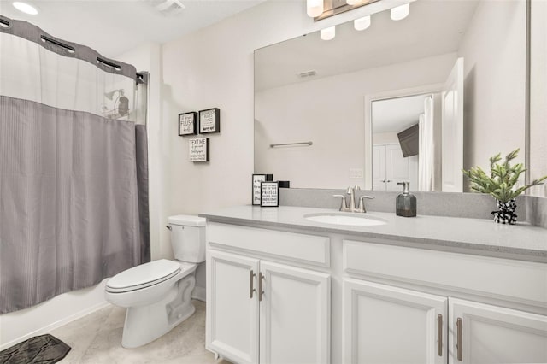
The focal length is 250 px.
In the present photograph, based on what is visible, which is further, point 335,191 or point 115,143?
point 115,143

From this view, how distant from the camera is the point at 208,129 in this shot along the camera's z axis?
2.06 metres

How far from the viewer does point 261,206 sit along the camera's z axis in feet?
5.50

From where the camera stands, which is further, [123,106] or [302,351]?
[123,106]

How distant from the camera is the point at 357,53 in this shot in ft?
5.00

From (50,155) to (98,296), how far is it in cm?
114

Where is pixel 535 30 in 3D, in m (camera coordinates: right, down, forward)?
(1.08, -0.63, 1.03)

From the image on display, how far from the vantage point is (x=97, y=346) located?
1566 mm

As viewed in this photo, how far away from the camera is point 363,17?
4.96ft

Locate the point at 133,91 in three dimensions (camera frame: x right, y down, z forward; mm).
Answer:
(-1239, -807, 2205)

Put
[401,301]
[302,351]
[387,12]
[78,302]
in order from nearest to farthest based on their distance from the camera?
[401,301] → [302,351] → [387,12] → [78,302]

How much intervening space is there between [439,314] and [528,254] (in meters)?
0.32

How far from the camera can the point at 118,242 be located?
2.04 metres

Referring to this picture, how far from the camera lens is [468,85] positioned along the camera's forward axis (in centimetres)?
124

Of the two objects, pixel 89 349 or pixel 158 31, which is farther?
pixel 158 31

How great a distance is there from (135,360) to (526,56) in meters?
2.49

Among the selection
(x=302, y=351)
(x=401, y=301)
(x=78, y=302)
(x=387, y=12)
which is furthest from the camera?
(x=78, y=302)

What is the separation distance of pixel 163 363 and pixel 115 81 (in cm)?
211

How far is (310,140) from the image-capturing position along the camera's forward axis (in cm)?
167

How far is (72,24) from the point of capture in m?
2.04

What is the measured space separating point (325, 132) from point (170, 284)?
1.43m

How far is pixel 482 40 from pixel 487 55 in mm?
82

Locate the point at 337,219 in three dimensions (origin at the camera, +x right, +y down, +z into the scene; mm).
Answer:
(369, 216, 1442)
